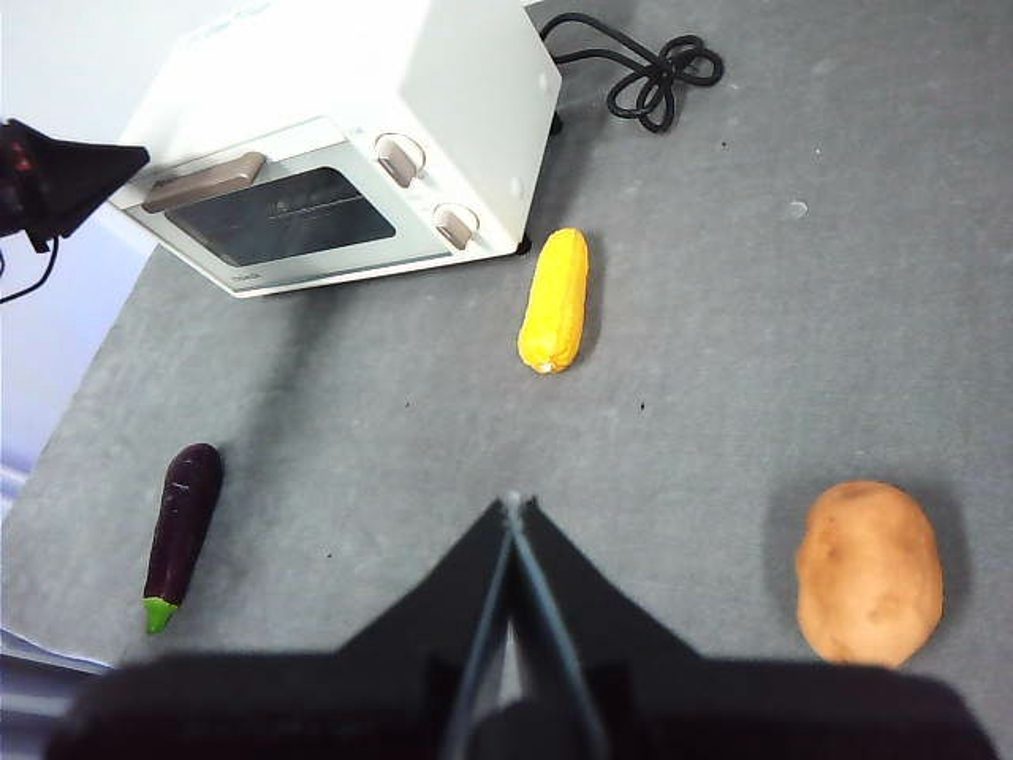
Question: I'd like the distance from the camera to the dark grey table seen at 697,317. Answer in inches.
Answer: 19.9

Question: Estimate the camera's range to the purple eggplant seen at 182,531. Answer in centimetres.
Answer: 63.0

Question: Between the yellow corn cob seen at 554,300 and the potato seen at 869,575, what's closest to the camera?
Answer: potato

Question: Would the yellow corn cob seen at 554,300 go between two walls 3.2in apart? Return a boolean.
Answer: True

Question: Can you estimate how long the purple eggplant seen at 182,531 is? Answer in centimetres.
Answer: 16.2

